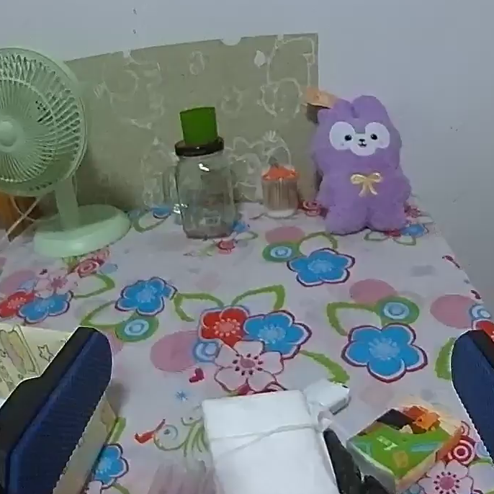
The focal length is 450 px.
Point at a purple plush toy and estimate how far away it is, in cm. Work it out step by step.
Location: (365, 189)
Endpoints: (319, 169), (399, 161)
Size in the image = √((399 − 319)² + (169 − 161)²) = 80 px
True size ≈ 12.1 cm
Distance = focal length × true size ÷ size in the image = 450 × 12.1 ÷ 80 = 68.1 cm
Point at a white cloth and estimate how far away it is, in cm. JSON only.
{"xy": [269, 453], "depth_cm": 22.5}
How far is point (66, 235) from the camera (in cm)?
65.0
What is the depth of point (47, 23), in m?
0.664
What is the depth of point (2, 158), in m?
0.519
